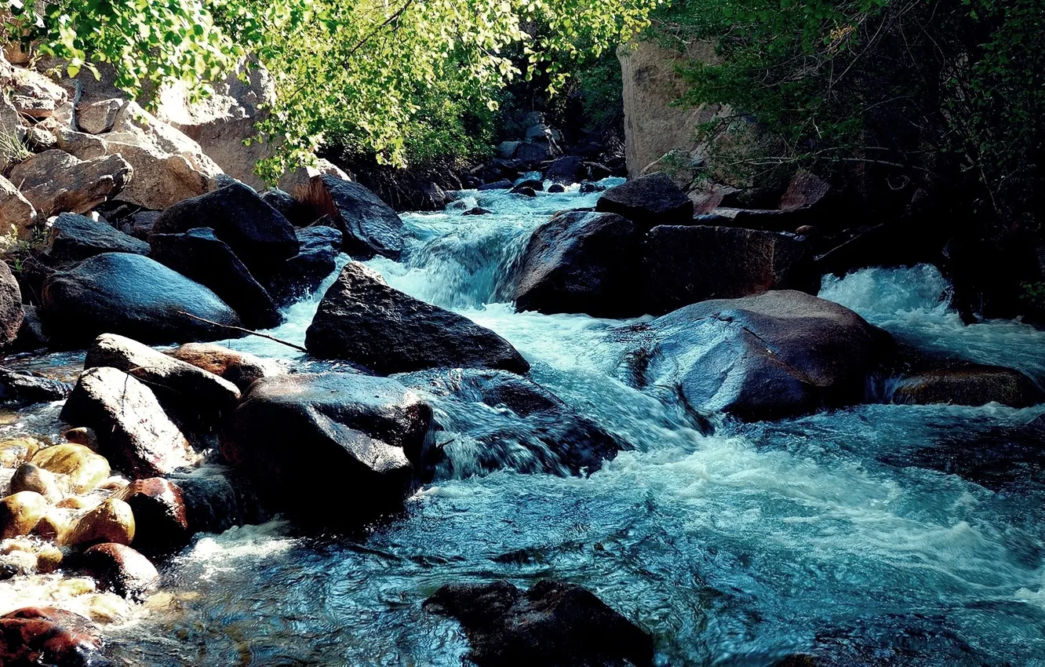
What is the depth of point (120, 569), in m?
3.81
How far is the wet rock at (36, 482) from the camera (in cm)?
442.6
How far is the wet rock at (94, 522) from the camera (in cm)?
407.8
